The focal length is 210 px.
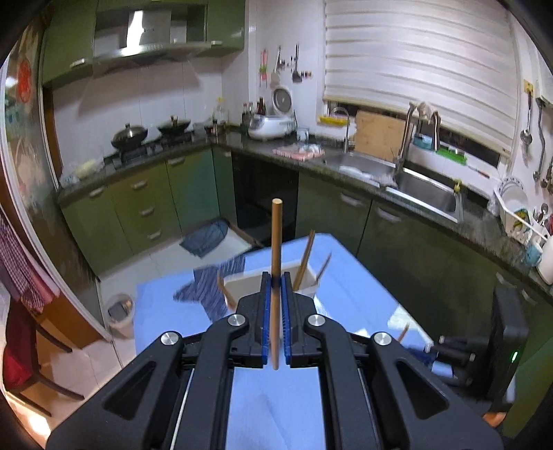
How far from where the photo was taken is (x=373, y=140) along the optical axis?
114.0 cm

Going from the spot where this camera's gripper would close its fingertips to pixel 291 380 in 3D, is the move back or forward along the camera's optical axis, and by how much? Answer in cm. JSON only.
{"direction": "forward", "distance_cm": 18.1}

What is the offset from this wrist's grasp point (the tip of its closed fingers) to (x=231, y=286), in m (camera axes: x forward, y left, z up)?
(0.190, 0.067, -0.059)

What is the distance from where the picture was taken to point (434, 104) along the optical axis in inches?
32.18

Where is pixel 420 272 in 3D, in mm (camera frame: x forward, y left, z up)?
(733, -617, -195)

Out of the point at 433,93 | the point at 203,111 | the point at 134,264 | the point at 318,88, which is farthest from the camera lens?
the point at 203,111

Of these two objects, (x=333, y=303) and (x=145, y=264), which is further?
(x=145, y=264)

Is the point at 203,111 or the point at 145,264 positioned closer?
the point at 145,264

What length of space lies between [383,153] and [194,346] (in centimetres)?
133.9

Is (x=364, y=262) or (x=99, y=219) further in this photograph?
(x=99, y=219)

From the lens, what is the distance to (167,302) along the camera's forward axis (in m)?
0.446

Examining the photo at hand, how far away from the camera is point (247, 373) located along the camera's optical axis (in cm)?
32.3

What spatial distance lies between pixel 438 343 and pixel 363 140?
1.278 metres

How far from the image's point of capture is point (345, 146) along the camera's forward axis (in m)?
1.202

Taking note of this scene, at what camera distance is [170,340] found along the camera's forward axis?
64 millimetres

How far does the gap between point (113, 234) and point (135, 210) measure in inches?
10.19

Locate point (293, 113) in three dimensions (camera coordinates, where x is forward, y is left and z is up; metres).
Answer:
(1.452, -0.140, 0.860)

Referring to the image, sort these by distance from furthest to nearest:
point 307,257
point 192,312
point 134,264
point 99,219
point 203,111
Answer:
point 203,111
point 134,264
point 99,219
point 192,312
point 307,257

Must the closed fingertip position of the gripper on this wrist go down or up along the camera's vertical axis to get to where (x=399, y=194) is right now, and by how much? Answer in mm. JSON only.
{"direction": "up", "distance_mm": 164}

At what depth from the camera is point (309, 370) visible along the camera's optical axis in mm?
327

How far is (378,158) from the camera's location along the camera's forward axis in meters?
1.133

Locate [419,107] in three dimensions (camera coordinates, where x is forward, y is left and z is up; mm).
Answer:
(728, -696, 572)

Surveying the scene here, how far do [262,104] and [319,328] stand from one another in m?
1.881

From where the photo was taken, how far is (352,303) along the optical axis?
45.2cm

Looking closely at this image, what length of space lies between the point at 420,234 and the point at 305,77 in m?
1.340

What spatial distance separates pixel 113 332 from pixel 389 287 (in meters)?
1.631

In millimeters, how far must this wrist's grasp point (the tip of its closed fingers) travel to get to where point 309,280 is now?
224
